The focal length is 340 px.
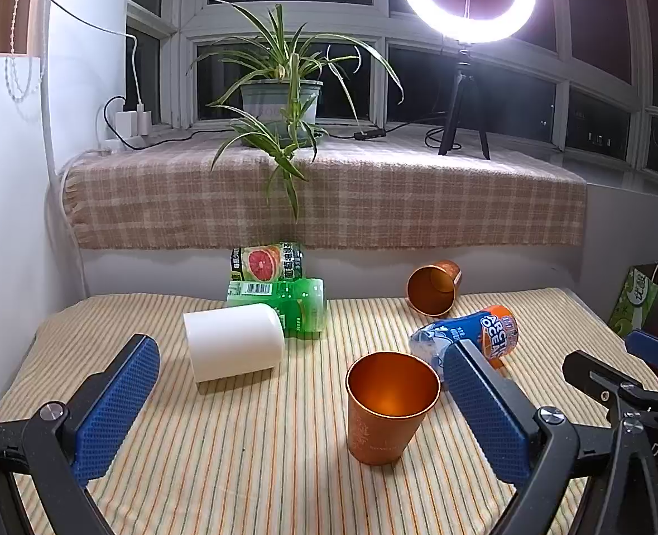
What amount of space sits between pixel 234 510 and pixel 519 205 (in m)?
0.57

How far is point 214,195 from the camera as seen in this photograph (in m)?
0.45

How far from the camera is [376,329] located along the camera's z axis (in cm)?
43.9

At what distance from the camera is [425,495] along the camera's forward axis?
23.1 centimetres

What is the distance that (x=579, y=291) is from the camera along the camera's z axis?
636 millimetres

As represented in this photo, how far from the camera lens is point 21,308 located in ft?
1.12

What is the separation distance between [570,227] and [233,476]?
2.170 ft

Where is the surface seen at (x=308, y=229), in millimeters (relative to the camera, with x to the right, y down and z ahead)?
(-30, -55, 493)

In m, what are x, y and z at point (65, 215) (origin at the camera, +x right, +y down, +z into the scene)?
(-0.407, -0.073, 0.412)

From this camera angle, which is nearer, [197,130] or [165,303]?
[165,303]

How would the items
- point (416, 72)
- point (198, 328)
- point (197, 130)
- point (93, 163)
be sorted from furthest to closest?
1. point (416, 72)
2. point (197, 130)
3. point (93, 163)
4. point (198, 328)

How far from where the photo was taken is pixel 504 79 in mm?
1142

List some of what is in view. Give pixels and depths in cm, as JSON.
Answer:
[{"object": "green bottle", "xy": [292, 303], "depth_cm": 39.1}, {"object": "orange metal cup", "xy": [389, 406], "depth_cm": 28.7}, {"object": "white cup", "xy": [236, 340], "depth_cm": 31.6}, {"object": "striped bench", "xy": [241, 476], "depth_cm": 24.0}, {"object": "grapefruit-label bottle", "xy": [267, 262], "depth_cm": 44.4}]

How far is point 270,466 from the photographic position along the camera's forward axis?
25.3cm

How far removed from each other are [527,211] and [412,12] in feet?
3.11

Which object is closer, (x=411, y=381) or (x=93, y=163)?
(x=411, y=381)

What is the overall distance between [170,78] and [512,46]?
135.1 cm

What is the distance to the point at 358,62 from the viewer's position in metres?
1.07
